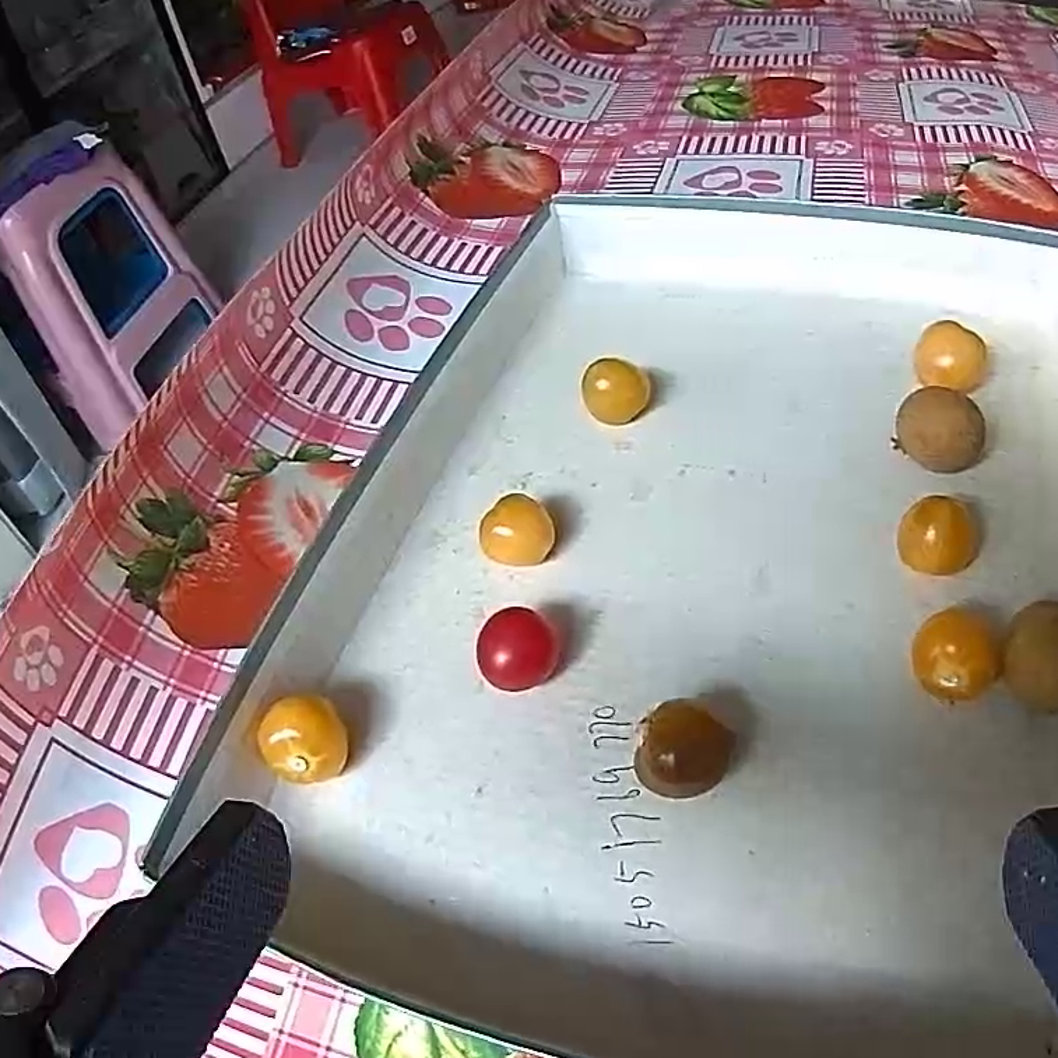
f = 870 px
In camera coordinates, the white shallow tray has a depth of three hundred four millimetres.
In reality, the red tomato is twenty-two millimetres wide.
